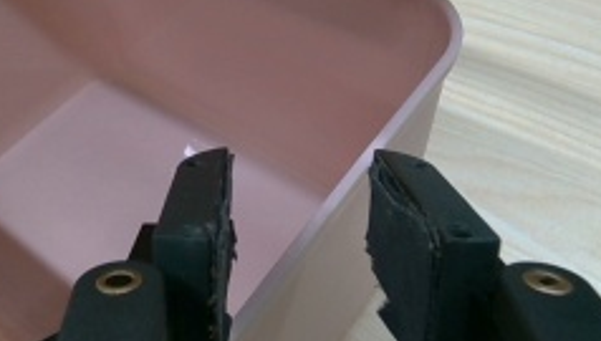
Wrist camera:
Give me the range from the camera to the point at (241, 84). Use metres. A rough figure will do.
Approx. 0.26 metres.
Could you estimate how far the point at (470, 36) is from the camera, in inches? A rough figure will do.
Approx. 13 inches.
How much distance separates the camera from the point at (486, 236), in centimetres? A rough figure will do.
Approx. 7 centimetres.
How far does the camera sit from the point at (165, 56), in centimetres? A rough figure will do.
Approx. 28 centimetres.
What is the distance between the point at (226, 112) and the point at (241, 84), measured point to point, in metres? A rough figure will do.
Approx. 0.03 metres.
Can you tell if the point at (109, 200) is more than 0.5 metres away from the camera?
No.
